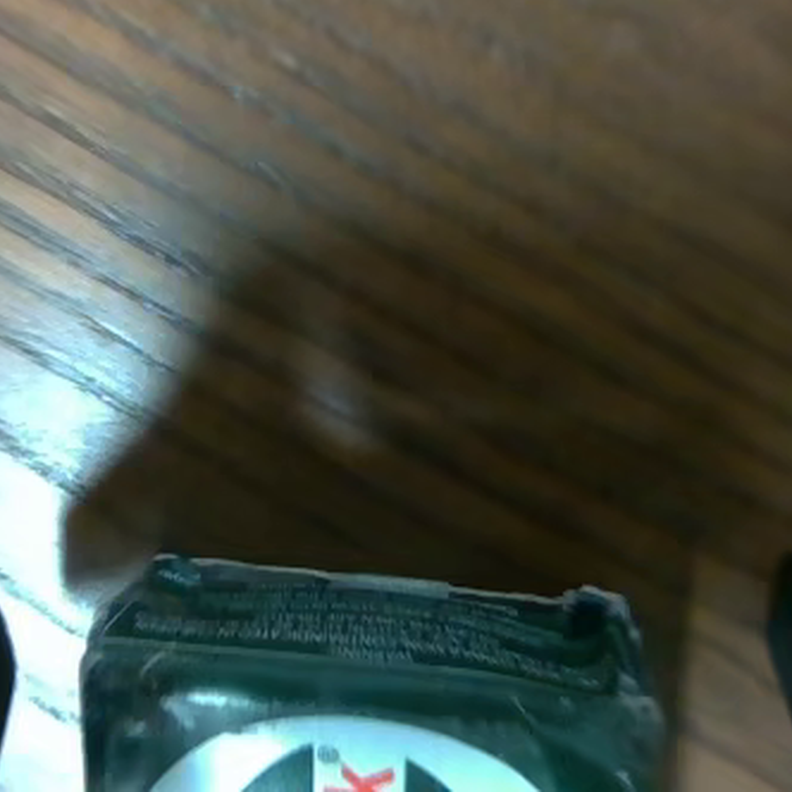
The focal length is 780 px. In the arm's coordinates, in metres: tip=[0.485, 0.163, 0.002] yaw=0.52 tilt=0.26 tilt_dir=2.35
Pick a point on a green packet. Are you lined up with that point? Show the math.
Green packet: at (285, 681)
Where the gripper would land: (363, 643)
Gap right in the picture ≈ -0.006 m
Gap up in the picture ≈ 0.005 m, ignoring height (the point only appears below the landing spot because of the viewpoint)
Picture right, in the arm's axes = (cos(yaw), sin(yaw)) = (cos(0.52), sin(0.52)) = (0.868, 0.497)
Picture up, in the arm's axes = (-sin(yaw), cos(yaw)) = (-0.497, 0.868)
Move = gap right × picture right + gap up × picture up = -0.006 × (0.868, 0.497) + 0.005 × (-0.497, 0.868) = (-0.008, 0.001) m
New position = tip + move = (0.485, 0.163) + (-0.008, 0.001) = (0.477, 0.164) m
Length of the move = √((-0.008)² + 0.001²) = 0.008 m
Lined up (within 0.02 m)? 0.008 < 0.02, so yes
